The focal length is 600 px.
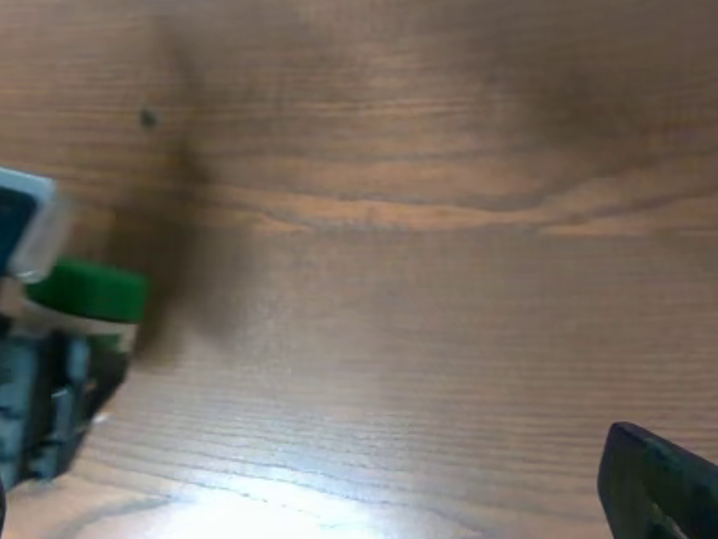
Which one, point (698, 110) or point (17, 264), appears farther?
point (698, 110)

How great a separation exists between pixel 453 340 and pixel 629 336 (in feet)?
0.32

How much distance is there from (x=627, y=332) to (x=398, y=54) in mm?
224

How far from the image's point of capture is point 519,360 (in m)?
0.37

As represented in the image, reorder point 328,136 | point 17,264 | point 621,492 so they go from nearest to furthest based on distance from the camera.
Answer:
point 621,492 < point 17,264 < point 328,136

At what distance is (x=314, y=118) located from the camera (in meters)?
0.40

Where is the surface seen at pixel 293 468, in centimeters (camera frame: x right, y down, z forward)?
(-4.2, 12.5, 37.2)

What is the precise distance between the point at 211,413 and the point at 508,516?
0.19m

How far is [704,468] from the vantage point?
8.1cm

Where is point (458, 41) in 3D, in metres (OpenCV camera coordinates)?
(0.064, -0.149, 0.398)

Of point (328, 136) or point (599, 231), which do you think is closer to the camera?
point (599, 231)

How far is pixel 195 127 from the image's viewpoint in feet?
1.34

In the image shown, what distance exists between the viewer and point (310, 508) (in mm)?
368

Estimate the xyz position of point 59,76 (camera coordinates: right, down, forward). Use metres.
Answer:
(-0.227, -0.147, 0.426)

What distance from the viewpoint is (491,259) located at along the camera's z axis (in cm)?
37.7

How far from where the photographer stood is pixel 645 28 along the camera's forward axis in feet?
1.27

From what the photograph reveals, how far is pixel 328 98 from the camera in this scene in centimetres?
40.2

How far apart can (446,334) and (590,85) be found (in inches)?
7.01

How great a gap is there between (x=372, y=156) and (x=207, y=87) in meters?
0.13

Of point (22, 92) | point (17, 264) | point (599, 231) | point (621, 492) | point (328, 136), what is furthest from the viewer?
point (22, 92)

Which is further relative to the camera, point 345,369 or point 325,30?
point 325,30

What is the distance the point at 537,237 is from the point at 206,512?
271mm

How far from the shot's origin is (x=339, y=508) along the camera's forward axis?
36.6 centimetres
